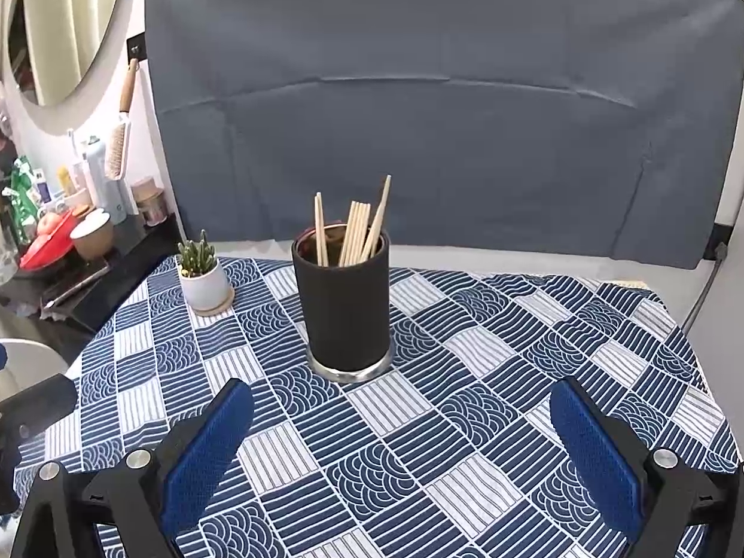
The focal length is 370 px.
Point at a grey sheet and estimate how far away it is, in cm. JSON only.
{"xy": [545, 84], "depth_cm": 49.4}
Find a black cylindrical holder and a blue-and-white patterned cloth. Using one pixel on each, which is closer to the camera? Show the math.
Black cylindrical holder: pixel (342, 299), depth ≈ 37.6 cm
Blue-and-white patterned cloth: pixel (369, 513), depth ≈ 29.9 cm
Comparison: 29.9 < 37.6
Answer: blue-and-white patterned cloth
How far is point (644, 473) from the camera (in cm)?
6.0
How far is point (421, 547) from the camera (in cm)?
27.0
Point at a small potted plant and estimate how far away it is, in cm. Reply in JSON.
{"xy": [206, 289], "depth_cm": 51.3}
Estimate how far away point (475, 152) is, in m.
0.578
